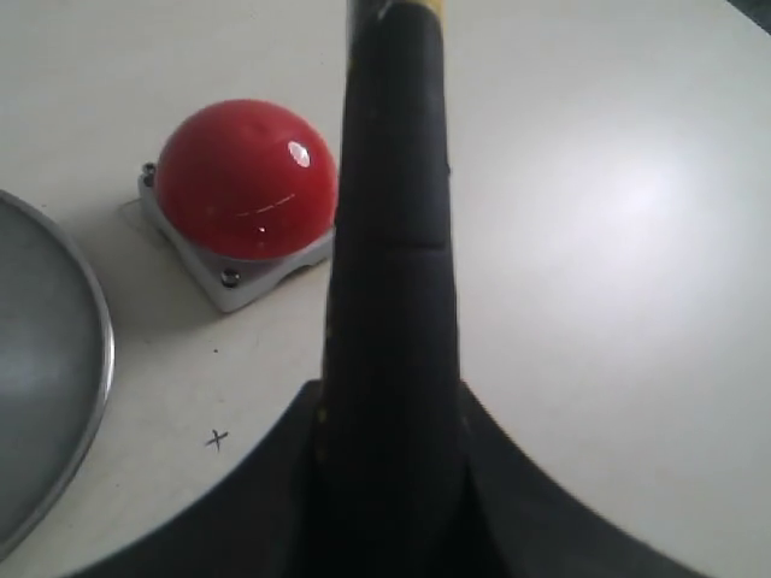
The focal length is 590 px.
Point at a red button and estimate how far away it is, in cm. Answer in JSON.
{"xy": [247, 175], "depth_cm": 27.1}
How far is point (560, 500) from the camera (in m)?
0.072
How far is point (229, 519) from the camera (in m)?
0.068
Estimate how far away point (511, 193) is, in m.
0.415
